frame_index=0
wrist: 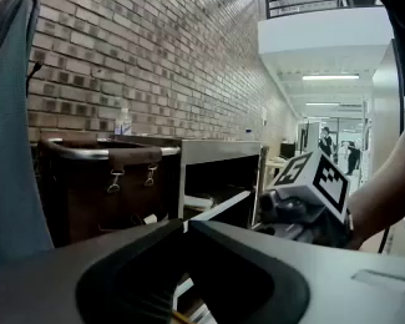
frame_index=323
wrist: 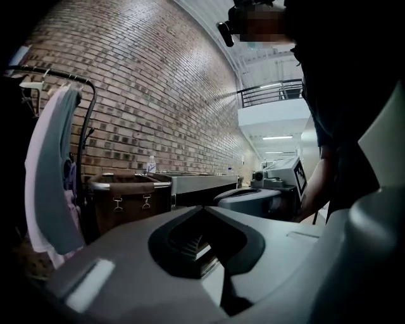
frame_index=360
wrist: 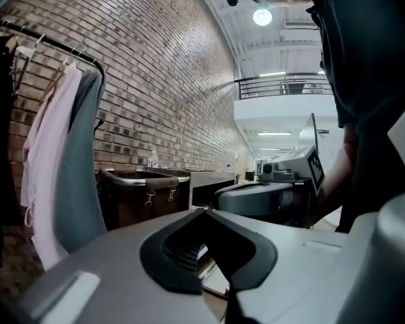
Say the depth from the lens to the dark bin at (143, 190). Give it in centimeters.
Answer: 35.9 cm
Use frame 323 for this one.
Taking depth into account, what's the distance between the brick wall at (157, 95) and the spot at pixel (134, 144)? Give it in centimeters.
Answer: 52.9 cm
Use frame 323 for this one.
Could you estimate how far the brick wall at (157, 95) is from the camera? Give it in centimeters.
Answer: 77.5 cm
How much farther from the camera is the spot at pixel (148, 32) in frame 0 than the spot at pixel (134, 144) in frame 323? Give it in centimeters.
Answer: 25.3 cm
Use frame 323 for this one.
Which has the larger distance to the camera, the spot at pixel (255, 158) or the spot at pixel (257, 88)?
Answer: The spot at pixel (255, 158)
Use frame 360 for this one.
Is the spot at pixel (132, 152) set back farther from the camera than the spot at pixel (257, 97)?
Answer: No
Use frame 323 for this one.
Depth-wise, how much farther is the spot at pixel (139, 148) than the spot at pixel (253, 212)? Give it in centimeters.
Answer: 56.2 cm
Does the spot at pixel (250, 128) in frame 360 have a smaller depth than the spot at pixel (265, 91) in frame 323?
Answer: No
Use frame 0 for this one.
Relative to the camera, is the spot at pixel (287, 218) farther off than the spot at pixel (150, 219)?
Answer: No
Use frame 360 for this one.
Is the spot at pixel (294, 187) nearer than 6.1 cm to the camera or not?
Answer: No
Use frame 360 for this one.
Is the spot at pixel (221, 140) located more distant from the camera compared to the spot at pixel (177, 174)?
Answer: Yes
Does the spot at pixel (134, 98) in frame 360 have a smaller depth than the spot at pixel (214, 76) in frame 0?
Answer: Yes
